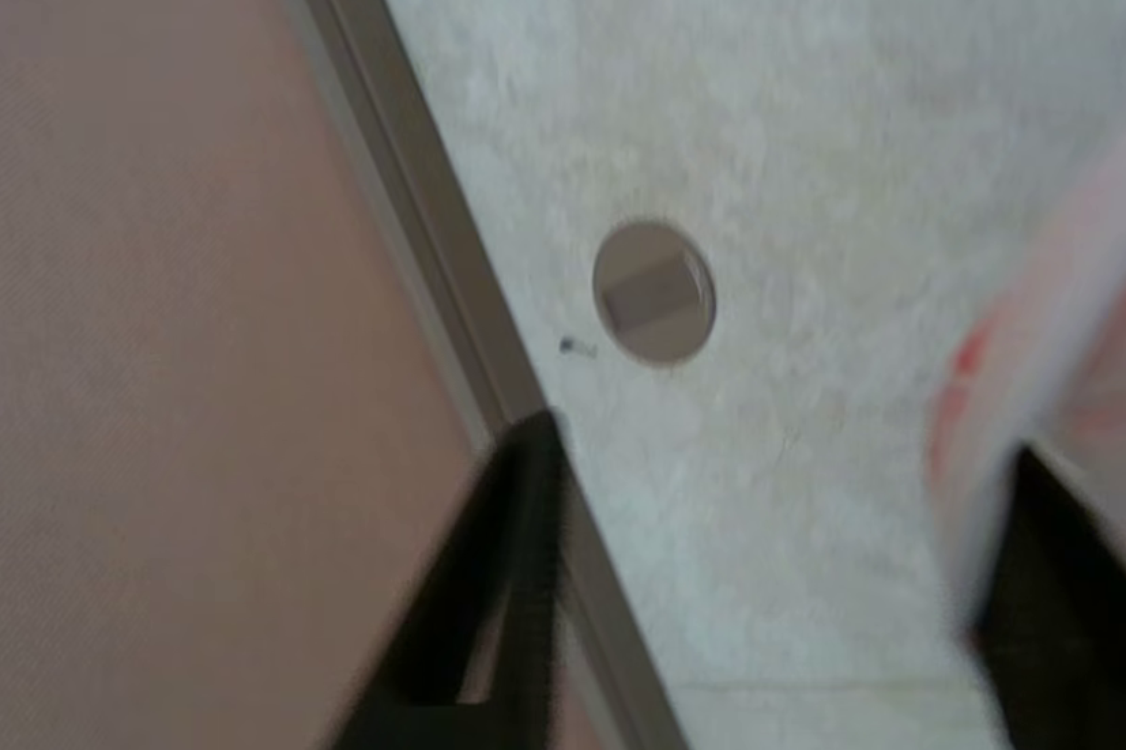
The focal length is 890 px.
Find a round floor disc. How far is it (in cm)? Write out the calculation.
Location: (654, 293)
Edges: (640, 221), (668, 365)
Size in the image = √((668 − 640)² + (365 − 221)²) = 147 px
Physical size ≈ 6.1 cm
Distance from the camera = focal length × physical size ÷ size in the image = 890 × 6.1 ÷ 147 = 36.9 cm
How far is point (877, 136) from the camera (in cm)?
30.7
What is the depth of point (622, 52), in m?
0.35
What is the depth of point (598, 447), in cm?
42.2
